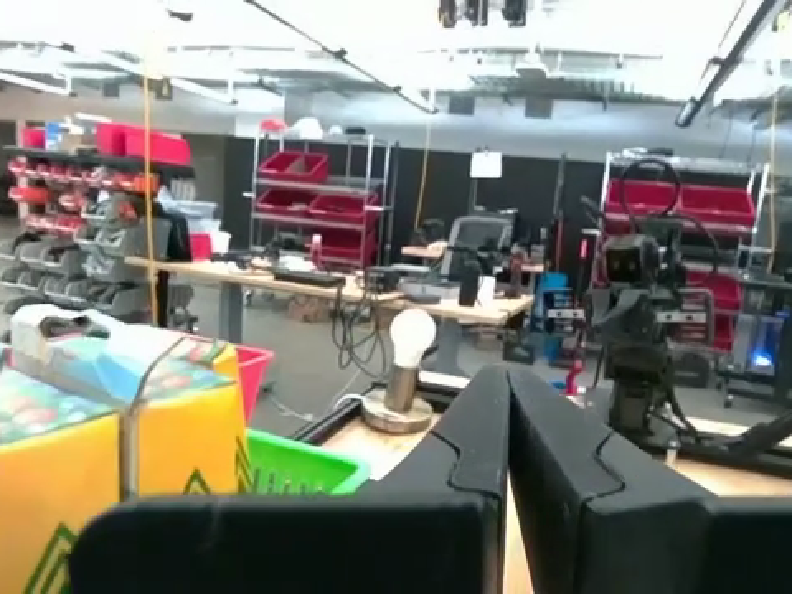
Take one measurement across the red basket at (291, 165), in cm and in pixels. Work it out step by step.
Real size: about 65.7 cm
Edge pixels: (261, 164), (327, 169)
Size in pixels = sqrt((327 - 261)^2 + (169 - 164)^2) = 66 px
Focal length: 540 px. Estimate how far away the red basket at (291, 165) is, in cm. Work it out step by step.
Distance from the camera = focal length * real size / size in pixels = 540 * 65.7 / 66 = 537.5 cm
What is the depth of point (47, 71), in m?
4.831
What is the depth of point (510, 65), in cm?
472.7
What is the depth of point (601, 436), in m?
0.073
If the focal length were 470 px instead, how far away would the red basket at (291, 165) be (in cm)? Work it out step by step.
Distance from the camera = focal length * real size / size in pixels = 470 * 65.7 / 66 = 467.9 cm
